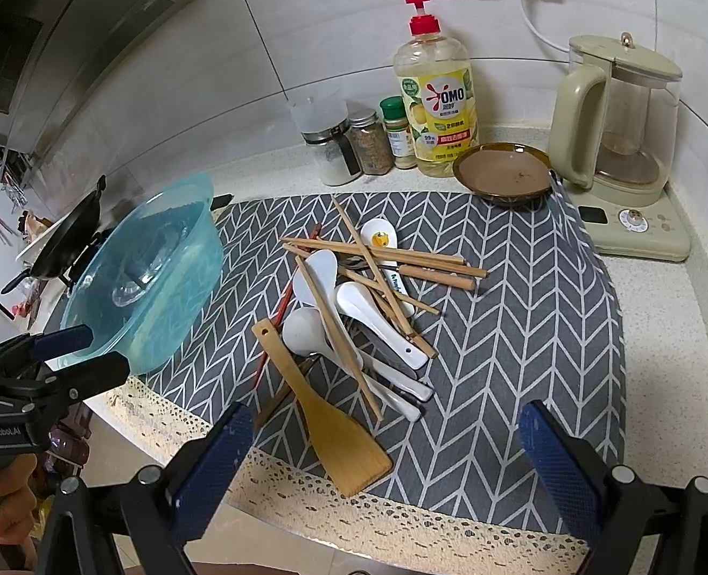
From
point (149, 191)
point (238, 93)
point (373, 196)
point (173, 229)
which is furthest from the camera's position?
point (149, 191)

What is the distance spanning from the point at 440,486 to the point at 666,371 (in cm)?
23.0

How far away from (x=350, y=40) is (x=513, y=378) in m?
0.490

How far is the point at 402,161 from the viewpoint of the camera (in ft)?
1.564

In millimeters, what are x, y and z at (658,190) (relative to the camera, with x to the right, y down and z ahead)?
(345, -124, 247)

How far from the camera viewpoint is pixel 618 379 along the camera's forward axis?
20.2 centimetres

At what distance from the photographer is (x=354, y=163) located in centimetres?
45.5

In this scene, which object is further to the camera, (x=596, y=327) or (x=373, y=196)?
(x=373, y=196)

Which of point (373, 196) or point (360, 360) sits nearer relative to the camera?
point (360, 360)

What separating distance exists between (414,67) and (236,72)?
13.23 inches

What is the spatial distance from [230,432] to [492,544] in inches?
8.07

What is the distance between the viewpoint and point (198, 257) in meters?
0.386

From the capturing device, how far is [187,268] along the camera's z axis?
365 mm

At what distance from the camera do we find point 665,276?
0.239 meters

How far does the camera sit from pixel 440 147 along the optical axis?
405 mm

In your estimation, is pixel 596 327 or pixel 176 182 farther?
pixel 176 182

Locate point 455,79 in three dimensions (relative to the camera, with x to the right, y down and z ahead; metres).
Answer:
(0.115, -0.256, 0.331)

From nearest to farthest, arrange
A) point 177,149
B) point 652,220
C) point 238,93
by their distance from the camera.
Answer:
1. point 652,220
2. point 238,93
3. point 177,149

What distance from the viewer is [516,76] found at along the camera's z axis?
1.171ft

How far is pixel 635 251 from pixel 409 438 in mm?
302

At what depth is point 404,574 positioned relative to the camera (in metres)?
0.690

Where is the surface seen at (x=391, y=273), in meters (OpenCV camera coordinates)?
(0.039, -0.015, 0.347)

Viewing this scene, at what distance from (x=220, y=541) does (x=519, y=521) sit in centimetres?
124.5
